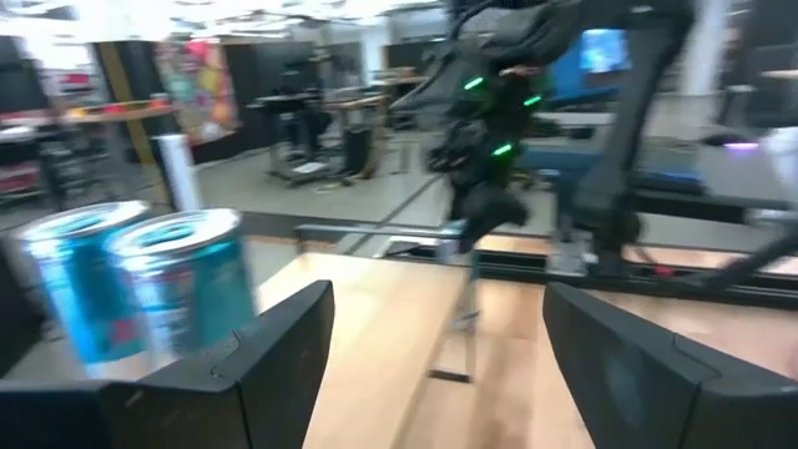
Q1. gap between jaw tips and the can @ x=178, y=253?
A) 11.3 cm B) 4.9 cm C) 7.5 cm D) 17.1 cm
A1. A

